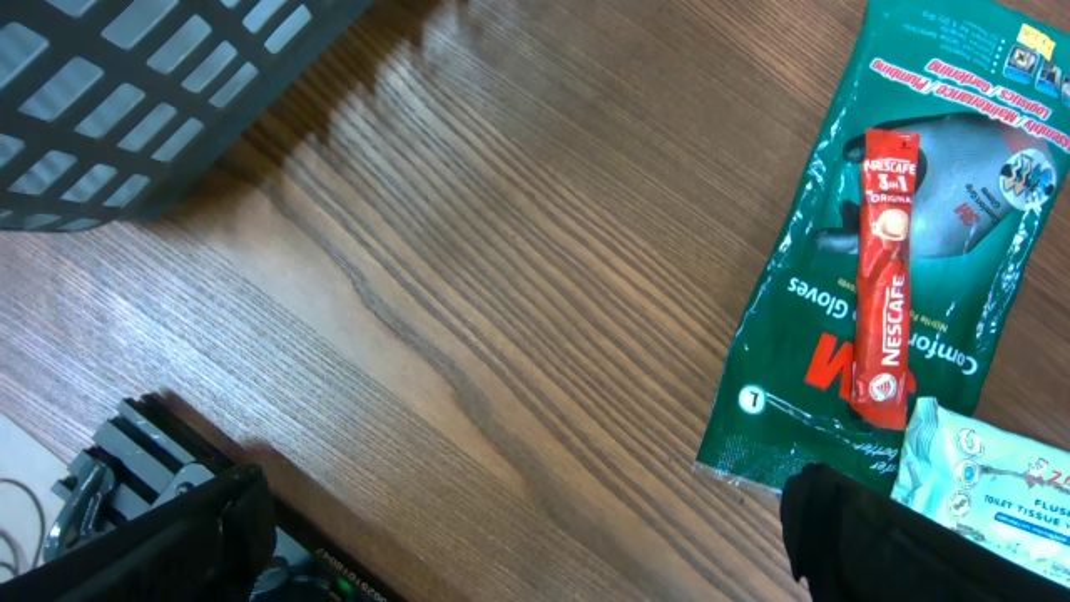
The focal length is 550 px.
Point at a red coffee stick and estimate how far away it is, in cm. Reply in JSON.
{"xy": [890, 168], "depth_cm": 28.2}
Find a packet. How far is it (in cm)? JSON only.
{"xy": [953, 77], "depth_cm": 28.6}
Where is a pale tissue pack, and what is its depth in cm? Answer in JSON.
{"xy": [982, 479], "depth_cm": 26.6}
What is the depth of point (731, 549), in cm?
29.5
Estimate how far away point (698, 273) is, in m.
0.30
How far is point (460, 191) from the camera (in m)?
0.30
